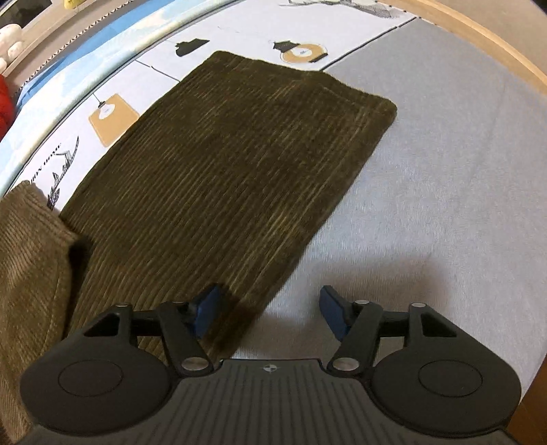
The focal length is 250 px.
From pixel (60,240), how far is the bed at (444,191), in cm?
Roughly 34.2 cm.
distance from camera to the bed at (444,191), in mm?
I'd say 164 mm.
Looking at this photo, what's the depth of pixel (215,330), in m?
Its depth is about 0.146 m.
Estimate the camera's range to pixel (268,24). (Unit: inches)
Approximately 11.9 in.
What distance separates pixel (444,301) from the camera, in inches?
It's about 5.3 in away.
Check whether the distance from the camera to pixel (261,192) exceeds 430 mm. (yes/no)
no
